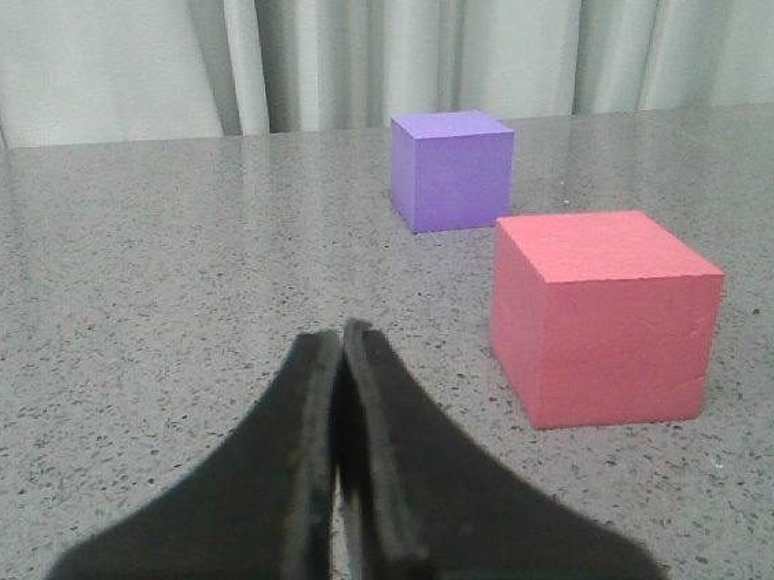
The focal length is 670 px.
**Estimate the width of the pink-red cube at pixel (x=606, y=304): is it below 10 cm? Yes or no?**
Yes

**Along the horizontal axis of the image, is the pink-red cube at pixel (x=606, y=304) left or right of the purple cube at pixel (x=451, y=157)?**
right

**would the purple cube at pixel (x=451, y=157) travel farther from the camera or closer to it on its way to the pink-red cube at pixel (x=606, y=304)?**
closer

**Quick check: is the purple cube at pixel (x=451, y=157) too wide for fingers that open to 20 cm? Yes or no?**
No

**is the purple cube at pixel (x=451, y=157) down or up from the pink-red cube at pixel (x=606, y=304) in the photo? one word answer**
up

